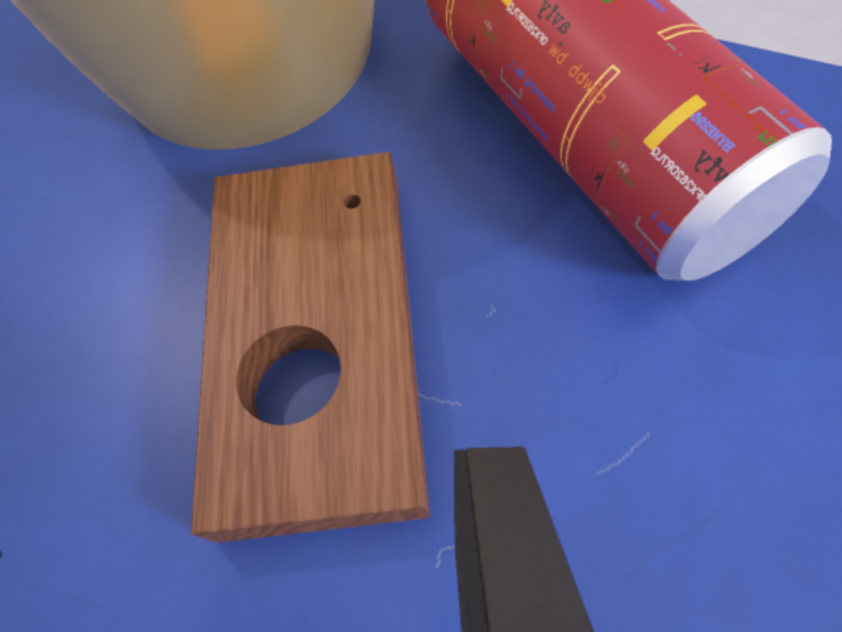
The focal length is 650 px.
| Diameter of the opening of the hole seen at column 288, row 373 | 0.03 meters |
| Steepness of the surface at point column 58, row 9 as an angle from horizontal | 85° |
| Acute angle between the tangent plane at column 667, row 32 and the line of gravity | 82° |
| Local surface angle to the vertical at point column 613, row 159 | 25° |
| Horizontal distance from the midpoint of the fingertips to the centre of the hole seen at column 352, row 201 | 0.10 meters |
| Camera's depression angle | 63° |
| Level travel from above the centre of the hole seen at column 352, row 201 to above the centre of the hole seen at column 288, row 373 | 0.06 meters |
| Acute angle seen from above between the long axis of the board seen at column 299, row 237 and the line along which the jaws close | 86° |
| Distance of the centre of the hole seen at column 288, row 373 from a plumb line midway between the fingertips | 0.05 meters |
